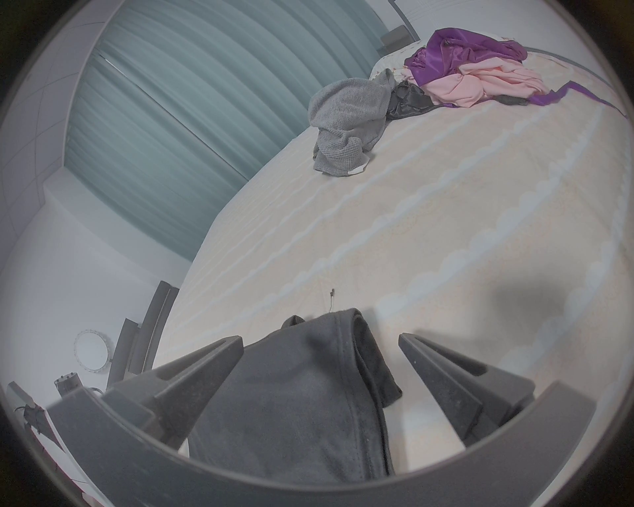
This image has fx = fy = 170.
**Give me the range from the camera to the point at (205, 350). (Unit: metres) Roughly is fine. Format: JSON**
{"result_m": 0.06}

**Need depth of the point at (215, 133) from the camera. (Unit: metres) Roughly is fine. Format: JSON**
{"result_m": 1.11}

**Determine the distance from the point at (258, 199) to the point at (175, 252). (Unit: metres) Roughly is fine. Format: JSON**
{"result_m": 2.35}

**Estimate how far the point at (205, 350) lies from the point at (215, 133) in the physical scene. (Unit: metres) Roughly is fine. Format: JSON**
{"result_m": 1.68}

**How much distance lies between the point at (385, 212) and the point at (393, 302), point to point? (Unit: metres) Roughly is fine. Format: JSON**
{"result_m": 0.09}

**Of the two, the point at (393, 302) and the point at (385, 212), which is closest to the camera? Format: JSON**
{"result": "point at (393, 302)"}

